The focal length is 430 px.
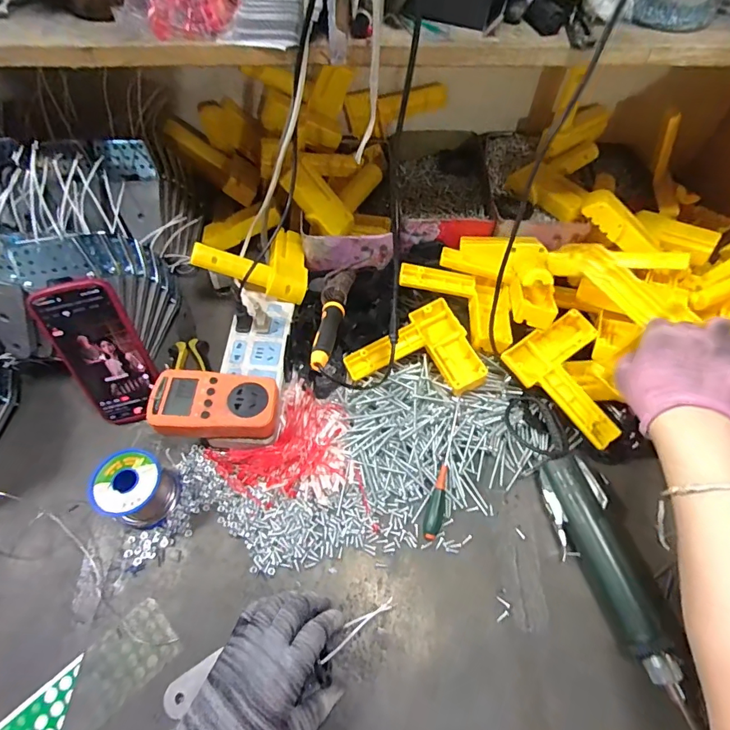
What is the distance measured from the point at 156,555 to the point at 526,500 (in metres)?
0.398

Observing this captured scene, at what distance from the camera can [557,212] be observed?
593 mm

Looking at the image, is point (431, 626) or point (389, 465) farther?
point (389, 465)

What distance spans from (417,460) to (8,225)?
19.44 inches

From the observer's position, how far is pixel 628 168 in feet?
2.343

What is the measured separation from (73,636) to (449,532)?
380mm

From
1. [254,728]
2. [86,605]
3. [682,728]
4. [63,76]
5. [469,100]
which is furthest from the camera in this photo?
[469,100]

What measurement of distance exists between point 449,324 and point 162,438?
1.223ft

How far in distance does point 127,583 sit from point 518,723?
0.392 meters

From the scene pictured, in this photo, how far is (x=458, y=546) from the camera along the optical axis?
1.465ft

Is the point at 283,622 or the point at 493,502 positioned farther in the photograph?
the point at 493,502

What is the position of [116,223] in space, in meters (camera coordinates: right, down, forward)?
(-0.299, -0.170, 0.521)

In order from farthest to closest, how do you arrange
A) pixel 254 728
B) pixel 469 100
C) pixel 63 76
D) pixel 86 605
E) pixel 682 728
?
pixel 469 100 > pixel 63 76 > pixel 86 605 > pixel 682 728 > pixel 254 728

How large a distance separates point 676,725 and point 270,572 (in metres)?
0.377

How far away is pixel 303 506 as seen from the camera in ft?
1.516

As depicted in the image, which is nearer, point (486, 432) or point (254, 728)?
point (254, 728)

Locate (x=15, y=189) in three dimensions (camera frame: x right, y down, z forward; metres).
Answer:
(-0.354, -0.179, 0.441)

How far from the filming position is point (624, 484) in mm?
484

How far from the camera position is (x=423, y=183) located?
2.261ft

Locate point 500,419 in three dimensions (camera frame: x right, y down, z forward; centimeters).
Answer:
(16.0, 6.4, 50.8)

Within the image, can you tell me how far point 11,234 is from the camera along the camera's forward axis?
0.446 m

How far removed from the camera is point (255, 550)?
1.451 feet

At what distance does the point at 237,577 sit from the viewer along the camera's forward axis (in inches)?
17.07
